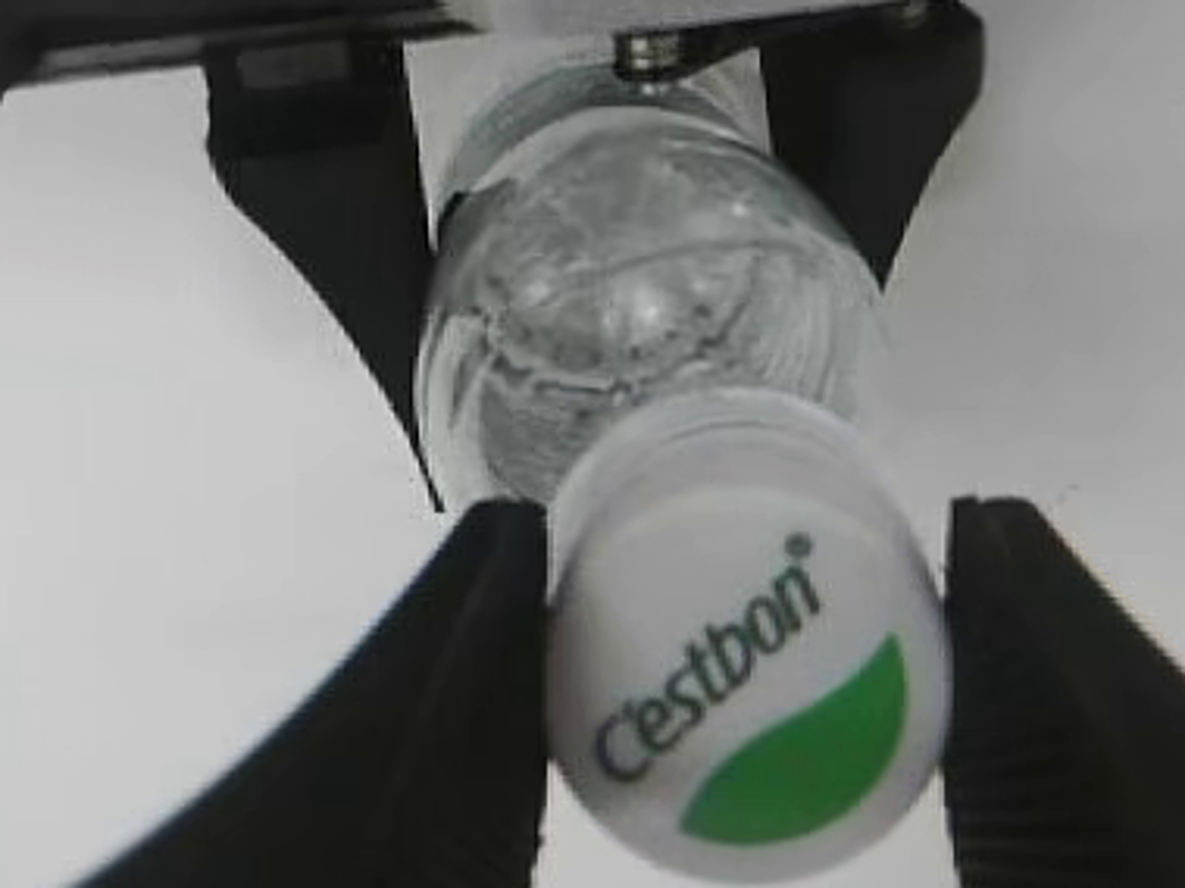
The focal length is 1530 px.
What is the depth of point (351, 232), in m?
0.19
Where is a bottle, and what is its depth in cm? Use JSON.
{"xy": [651, 317], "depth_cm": 16.5}
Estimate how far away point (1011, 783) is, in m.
0.10
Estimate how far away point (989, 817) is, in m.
0.10
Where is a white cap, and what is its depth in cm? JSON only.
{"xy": [748, 686], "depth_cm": 10.8}
